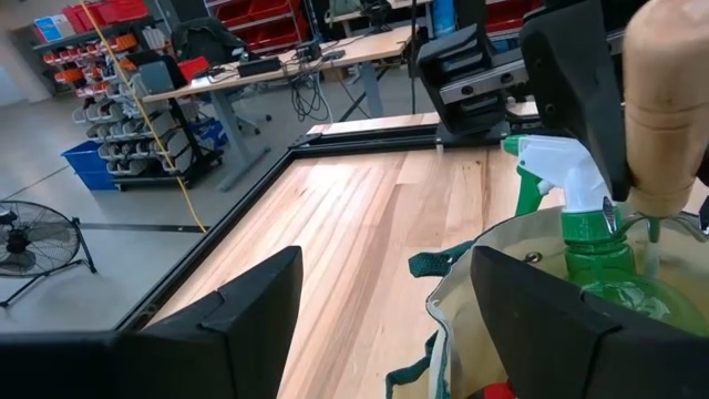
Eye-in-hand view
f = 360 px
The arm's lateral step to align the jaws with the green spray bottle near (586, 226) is 11.7 cm right.
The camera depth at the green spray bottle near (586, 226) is 19.7 cm.
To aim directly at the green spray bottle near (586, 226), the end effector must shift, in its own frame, down.
